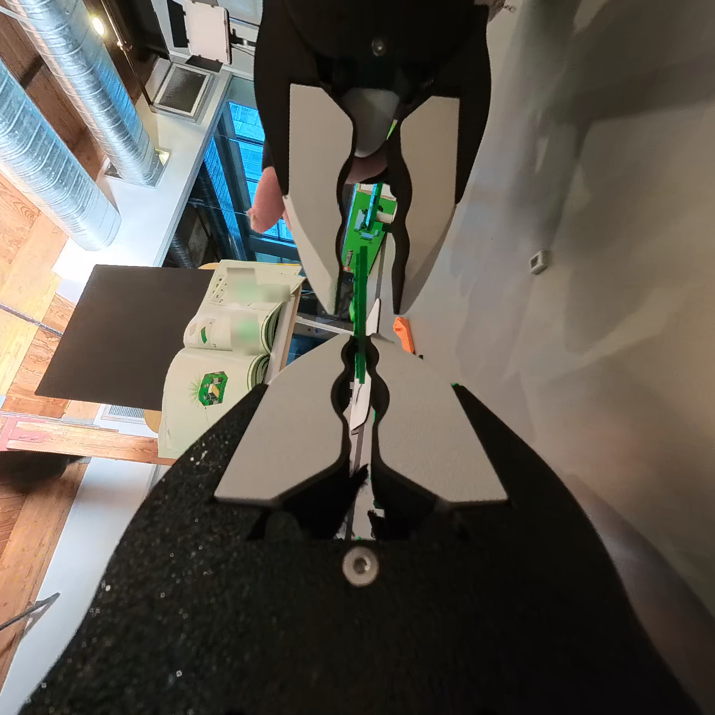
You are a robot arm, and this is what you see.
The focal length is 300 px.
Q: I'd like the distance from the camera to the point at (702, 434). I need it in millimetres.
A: 72
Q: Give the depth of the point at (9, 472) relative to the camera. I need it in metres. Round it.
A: 2.79
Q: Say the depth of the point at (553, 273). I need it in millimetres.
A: 131
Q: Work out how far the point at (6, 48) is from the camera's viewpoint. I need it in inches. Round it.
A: 88
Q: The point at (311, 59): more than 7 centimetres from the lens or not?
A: Yes
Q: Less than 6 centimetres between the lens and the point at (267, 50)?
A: No
